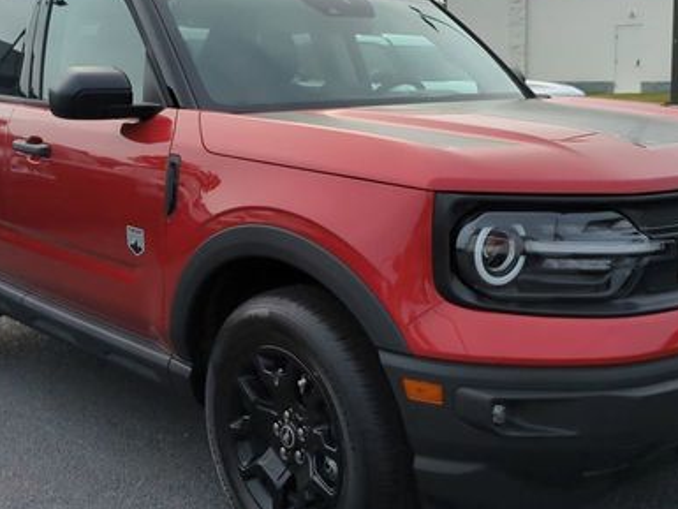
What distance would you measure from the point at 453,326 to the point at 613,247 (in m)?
0.42

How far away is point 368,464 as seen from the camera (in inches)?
94.1

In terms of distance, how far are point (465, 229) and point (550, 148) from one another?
0.33m

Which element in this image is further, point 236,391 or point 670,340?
point 236,391

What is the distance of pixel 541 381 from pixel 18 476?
7.23ft

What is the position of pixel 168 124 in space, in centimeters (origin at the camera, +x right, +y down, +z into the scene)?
(-56, -43, 308)

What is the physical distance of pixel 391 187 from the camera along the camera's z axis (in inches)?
91.1

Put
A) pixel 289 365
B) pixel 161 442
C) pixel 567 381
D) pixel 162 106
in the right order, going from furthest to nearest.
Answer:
pixel 161 442 → pixel 162 106 → pixel 289 365 → pixel 567 381

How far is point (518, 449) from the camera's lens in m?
2.16

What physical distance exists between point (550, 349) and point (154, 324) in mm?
1523

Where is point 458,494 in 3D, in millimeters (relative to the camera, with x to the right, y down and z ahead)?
(289, 575, 2258)

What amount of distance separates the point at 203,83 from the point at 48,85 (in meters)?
1.05

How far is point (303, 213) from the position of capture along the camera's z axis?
2510mm

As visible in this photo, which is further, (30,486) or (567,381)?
(30,486)

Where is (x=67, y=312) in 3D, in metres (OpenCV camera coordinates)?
(-1.05, 0.23, 3.70)

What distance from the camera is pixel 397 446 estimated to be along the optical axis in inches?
93.9

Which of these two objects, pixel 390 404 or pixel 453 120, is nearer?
pixel 390 404

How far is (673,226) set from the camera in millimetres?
2259

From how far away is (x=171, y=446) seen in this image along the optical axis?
147 inches

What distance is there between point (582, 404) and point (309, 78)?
1739 millimetres

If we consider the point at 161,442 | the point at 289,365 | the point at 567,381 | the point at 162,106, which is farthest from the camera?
the point at 161,442

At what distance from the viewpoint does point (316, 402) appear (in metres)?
2.60

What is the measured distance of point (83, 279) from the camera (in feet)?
11.6
